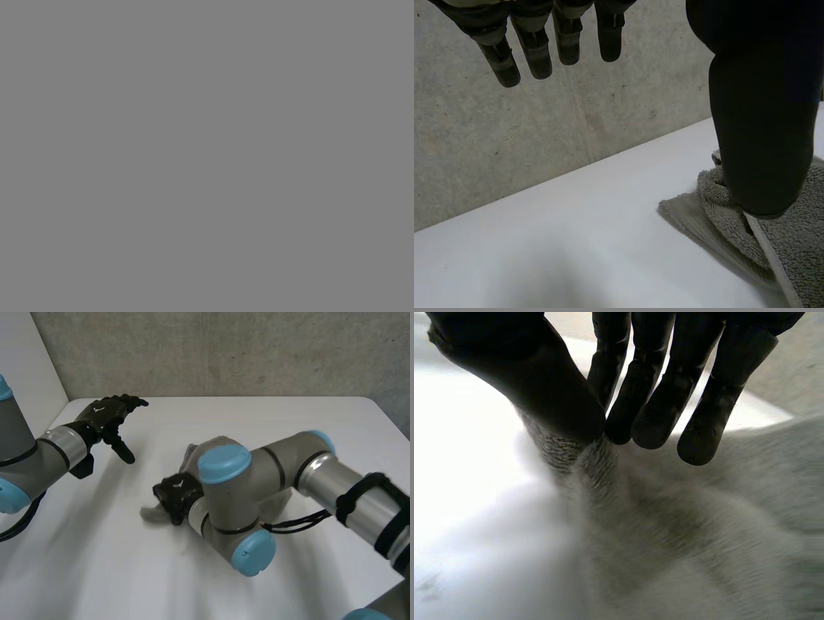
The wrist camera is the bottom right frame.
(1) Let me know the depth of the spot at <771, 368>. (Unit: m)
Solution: Close to 0.594m.
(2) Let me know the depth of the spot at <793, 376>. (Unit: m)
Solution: Close to 0.557m.
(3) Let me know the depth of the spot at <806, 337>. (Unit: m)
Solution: Close to 0.532m.
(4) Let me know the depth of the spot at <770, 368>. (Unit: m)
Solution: Close to 0.595m.
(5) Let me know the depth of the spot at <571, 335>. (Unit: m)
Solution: Close to 0.581m.
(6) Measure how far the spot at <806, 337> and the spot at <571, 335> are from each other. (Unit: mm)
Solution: It's about 510mm.
